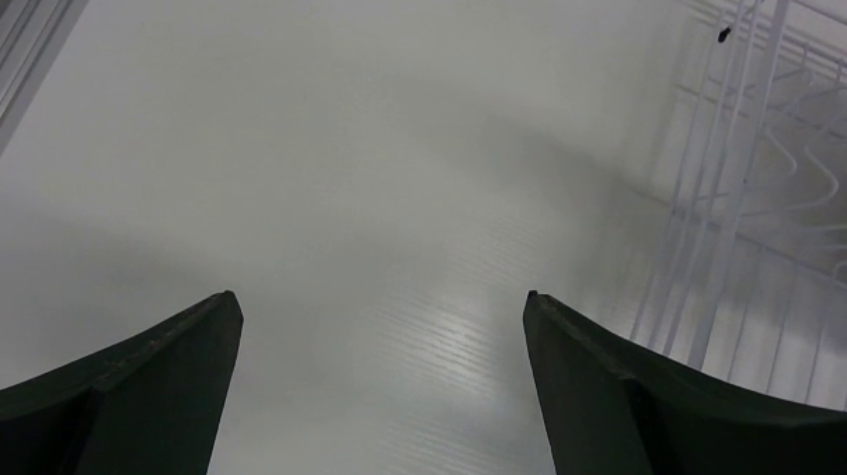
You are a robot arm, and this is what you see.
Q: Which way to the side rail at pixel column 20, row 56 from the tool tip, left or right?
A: left
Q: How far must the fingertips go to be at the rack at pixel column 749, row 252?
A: 366 mm
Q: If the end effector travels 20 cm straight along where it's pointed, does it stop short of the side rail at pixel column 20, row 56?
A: yes
